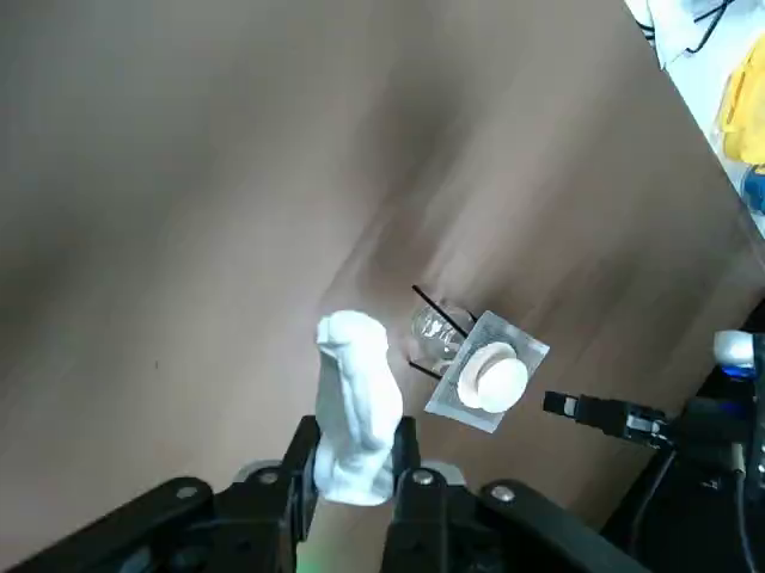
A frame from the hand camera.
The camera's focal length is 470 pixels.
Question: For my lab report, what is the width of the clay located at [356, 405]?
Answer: Roughly 2.7 centimetres.

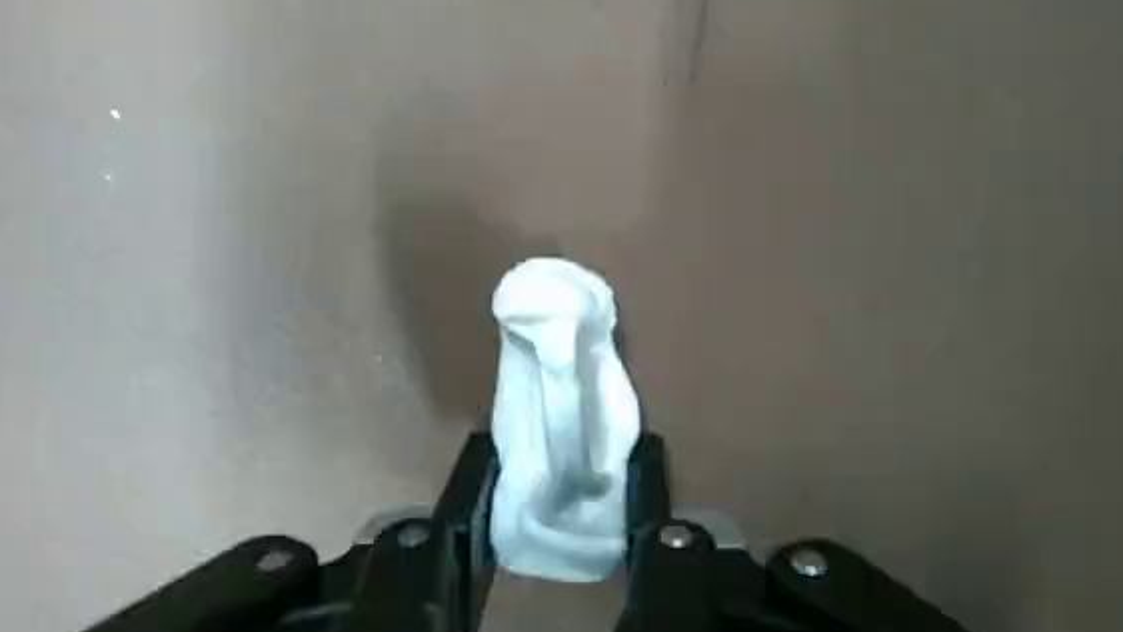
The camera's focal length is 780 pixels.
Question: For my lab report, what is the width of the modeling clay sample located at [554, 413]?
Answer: Roughly 2.7 centimetres.

